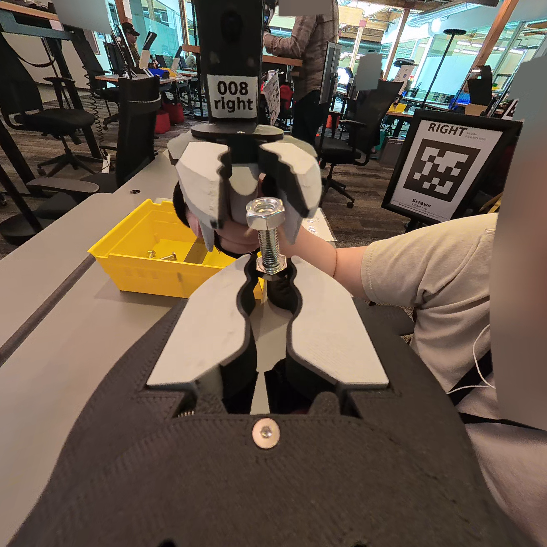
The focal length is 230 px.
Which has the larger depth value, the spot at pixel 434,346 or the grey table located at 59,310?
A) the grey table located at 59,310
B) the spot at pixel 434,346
A) the grey table located at 59,310
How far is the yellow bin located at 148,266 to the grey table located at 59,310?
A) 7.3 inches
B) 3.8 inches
A) 7.3 inches
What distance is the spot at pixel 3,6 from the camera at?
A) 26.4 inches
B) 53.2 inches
B) 53.2 inches
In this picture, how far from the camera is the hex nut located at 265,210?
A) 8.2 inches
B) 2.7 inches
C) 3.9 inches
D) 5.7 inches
C) 3.9 inches
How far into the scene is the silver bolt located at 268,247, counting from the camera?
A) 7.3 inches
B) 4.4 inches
B) 4.4 inches
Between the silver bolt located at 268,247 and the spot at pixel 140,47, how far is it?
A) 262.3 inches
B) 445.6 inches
A) 262.3 inches
